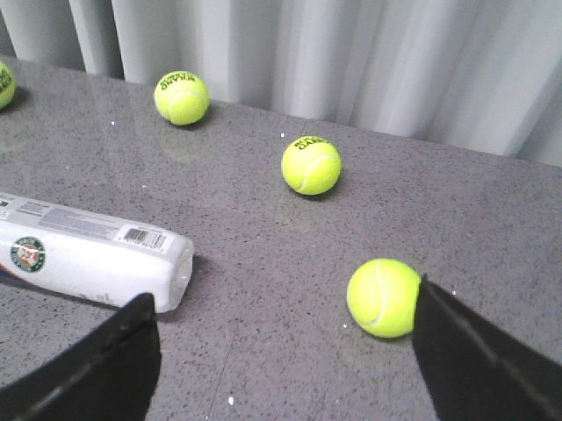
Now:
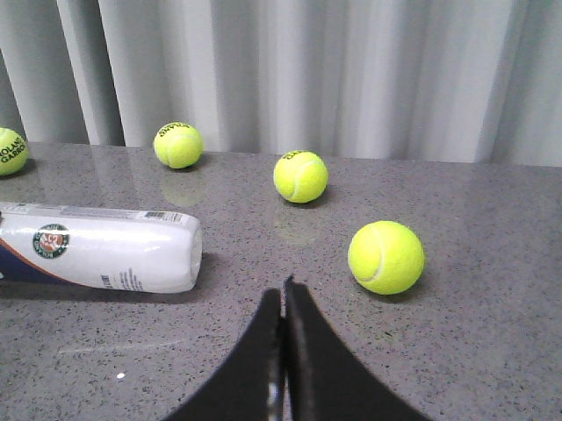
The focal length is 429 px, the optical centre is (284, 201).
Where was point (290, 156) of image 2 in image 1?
[302, 146]
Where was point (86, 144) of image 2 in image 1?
[81, 71]
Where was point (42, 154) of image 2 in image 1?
[33, 83]
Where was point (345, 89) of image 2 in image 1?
[376, 54]
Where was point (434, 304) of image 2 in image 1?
hidden
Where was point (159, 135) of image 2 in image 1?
[160, 87]
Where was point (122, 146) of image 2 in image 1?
[121, 79]
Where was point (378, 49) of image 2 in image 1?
[422, 18]
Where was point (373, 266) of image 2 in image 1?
[371, 313]
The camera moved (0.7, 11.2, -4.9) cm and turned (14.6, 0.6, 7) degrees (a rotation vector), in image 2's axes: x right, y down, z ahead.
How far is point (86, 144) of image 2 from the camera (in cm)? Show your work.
In image 1: (81, 71)
Lens distortion: small
Without the rotation = (81, 71) rotated by (-14.6, -0.6, -7) degrees = (75, 208)
Shift in y = 208 - 144 = 64 px
Pixels from centre = 208 - 201 = 7 px
Depth = (focal length * move down - pixels from centre * move ahead) / shift = (429 * 11.2 - 7 * (-4.9)) / 64 = (4804.8 - (-34.3)) / 64 = 4839.1 / 64 = 75.6 cm
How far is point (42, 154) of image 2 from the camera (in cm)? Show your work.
In image 1: (33, 83)
Lens distortion: small
Without the rotation = (33, 83) rotated by (-14.6, -0.6, -7) degrees = (28, 225)
Shift in y = 225 - 154 = 71 px
Pixels from centre = 225 - 201 = 24 px
Depth = (focal length * move down - pixels from centre * move ahead) / shift = (429 * 11.2 - 24 * (-4.9)) / 71 = (4804.8 - (-117.6)) / 71 = 4922.4 / 71 = 69.3 cm
